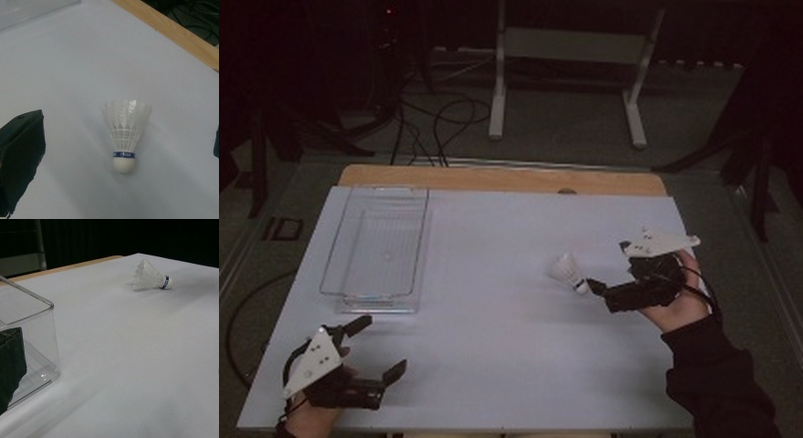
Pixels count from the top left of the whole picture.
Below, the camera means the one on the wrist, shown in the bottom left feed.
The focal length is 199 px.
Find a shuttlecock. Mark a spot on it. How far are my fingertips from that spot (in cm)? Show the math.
Where the fingertips would meet: pixel (121, 332), depth ≈ 11.2 cm
Shuttlecock: pixel (150, 276), depth ≈ 38.8 cm
Forward = object depth − fingertip depth = 38.8 − 11.2 = 27.6 cm
Right of the fingertips ≈ 8.0 cm
Down from the fingertips ≈ -10.4 cm
Straight-line distance = √(forward² + right² + down²) = √(27.6² + 8.0² + (-10.4)²) = 30.6 cm
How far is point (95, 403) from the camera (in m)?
0.175
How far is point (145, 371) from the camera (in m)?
0.212
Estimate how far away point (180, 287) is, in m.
0.431
